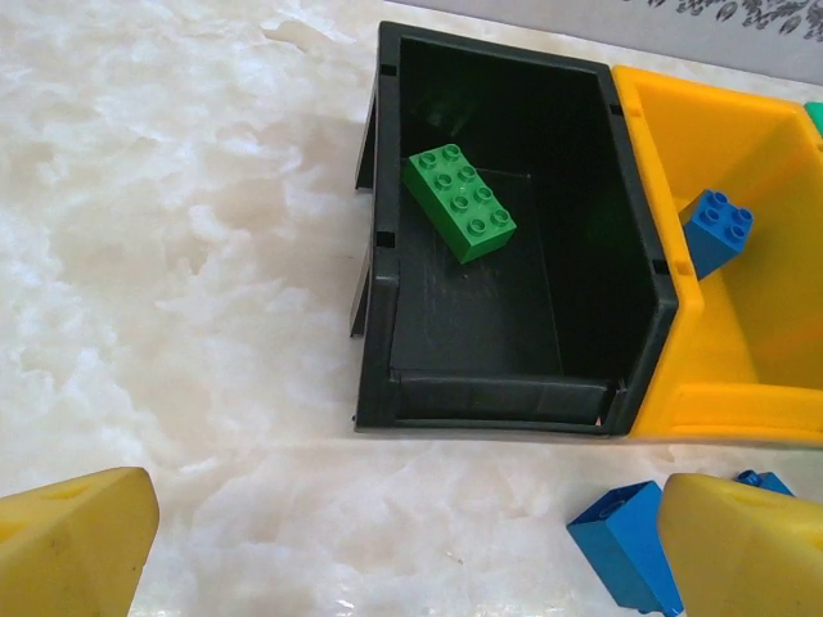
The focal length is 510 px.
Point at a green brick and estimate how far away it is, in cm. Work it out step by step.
Location: (476, 225)
Edges: (424, 152), (492, 250)
Apparent span = √((492 - 424)² + (250 - 152)²) = 119 px
Real span ≈ 6.6 cm
Distance = focal length · real span / apparent span = 510 · 6.6 / 119 = 28.3 cm
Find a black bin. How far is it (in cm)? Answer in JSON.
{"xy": [542, 334], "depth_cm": 26.7}
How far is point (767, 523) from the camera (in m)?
0.071
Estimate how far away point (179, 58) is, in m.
0.304
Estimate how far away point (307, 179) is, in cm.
28.4
